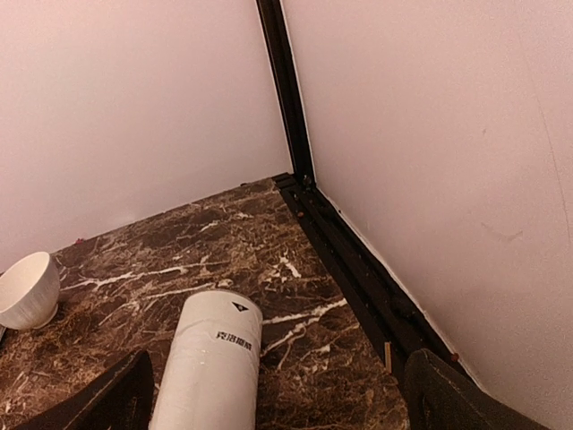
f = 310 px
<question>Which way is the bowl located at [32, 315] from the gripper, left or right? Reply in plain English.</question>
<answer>Relative to my fingers, the bowl is on my left.</answer>
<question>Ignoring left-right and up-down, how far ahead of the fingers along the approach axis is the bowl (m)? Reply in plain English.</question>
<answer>Along the gripper's pointing direction, the bowl lies ahead of the fingertips by 0.129m.</answer>
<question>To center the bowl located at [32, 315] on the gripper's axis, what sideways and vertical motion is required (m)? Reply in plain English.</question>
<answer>To line the gripper up with the bowl located at [32, 315] in its own frame, it should move 0.292m left and 0.136m down.</answer>
